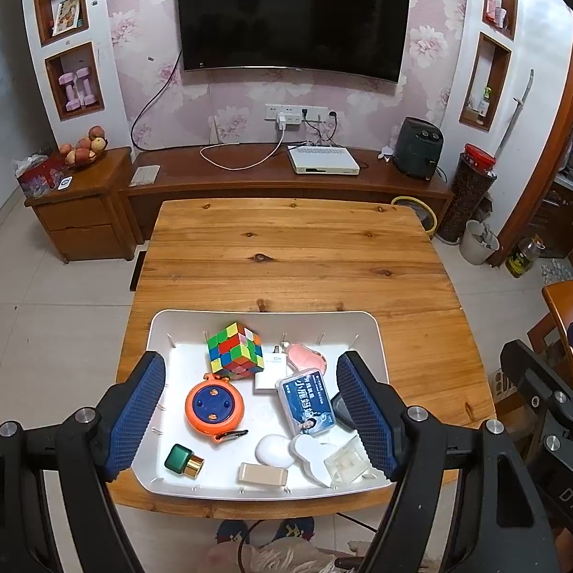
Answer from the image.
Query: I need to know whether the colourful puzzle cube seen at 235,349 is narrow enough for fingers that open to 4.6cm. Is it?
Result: Nope
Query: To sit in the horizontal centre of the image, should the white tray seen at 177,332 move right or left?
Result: right
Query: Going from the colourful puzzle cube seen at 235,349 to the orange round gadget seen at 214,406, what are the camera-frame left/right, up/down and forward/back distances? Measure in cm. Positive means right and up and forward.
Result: [-2.6, -7.0, -2.9]
